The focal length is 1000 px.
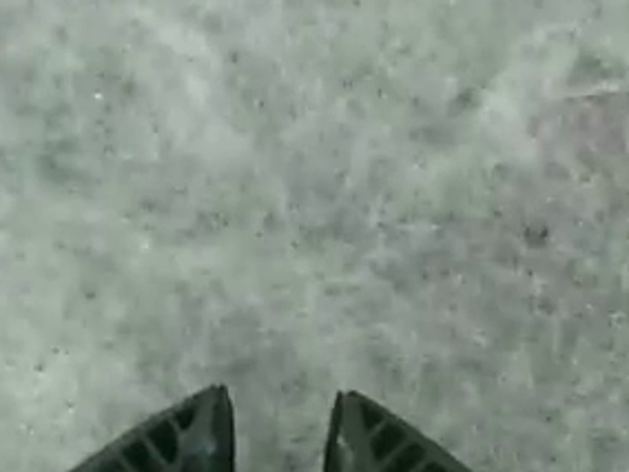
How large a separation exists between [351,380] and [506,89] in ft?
0.17

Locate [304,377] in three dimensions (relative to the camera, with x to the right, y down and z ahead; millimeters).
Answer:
(-1, 20, 141)

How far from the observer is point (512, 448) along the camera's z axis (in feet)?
0.48

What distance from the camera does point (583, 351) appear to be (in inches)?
5.97

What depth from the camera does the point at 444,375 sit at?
0.15 m

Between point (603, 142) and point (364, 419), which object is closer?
point (364, 419)

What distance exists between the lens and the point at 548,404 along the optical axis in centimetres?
14.9

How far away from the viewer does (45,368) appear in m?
0.13

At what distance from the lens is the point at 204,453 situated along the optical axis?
4.45 inches

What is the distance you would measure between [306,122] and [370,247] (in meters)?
0.02

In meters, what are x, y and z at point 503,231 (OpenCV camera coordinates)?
(0.029, -0.001, 0.152)

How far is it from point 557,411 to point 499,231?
2.8 centimetres

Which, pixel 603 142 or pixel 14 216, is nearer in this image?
pixel 14 216

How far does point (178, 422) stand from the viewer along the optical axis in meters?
0.12

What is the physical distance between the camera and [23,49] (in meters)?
0.14

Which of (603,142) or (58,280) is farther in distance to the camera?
(603,142)

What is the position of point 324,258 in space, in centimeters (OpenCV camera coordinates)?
(0.1, 0.3, 14.5)

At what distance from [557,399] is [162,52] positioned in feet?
0.26

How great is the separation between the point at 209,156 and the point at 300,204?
15mm

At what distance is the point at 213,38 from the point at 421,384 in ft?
0.19

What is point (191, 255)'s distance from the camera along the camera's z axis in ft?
0.46
